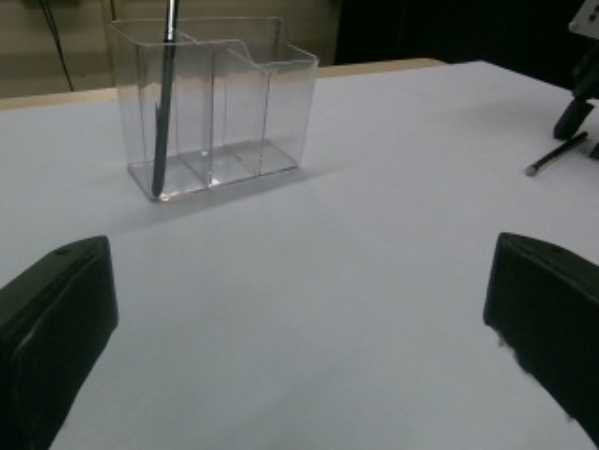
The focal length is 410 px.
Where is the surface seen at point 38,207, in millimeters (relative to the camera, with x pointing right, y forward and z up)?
(-166, 242, 11)

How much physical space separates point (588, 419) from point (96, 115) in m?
0.395

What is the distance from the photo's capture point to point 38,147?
11.77 inches

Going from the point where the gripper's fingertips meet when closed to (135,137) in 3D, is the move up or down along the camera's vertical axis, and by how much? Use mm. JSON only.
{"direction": "up", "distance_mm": 62}

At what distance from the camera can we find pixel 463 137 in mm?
427

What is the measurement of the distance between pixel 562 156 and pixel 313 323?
350mm

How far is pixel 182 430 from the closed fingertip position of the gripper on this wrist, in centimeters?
9.3

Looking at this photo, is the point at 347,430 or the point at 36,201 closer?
the point at 347,430

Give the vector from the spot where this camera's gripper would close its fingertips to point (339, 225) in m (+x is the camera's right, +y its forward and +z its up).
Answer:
(0.027, 0.160, 0.006)

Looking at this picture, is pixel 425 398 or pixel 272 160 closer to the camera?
pixel 425 398

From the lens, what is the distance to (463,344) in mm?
209

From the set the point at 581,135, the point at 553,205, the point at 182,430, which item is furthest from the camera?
the point at 581,135

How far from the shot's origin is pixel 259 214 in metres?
0.270

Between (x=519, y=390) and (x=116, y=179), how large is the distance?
26.9 cm

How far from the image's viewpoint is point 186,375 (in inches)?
6.66

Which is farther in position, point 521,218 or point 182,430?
point 521,218

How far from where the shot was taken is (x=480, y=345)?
0.210 meters

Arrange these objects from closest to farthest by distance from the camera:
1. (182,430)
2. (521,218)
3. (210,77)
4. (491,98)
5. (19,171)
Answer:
(182,430) < (210,77) < (19,171) < (521,218) < (491,98)

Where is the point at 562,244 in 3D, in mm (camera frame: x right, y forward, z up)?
(179, 295, -13)

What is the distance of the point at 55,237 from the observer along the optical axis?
0.223 meters

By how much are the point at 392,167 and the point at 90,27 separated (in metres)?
1.305

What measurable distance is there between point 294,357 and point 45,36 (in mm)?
1407

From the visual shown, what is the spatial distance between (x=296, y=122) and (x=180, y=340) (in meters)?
0.181

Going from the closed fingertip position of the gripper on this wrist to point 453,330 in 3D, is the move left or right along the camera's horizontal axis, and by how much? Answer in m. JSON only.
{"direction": "right", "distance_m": 0.079}

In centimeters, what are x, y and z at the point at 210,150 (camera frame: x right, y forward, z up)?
(-5.8, 25.9, 4.8)

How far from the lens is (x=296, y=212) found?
0.912 ft

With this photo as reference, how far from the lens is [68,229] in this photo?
9.03 inches
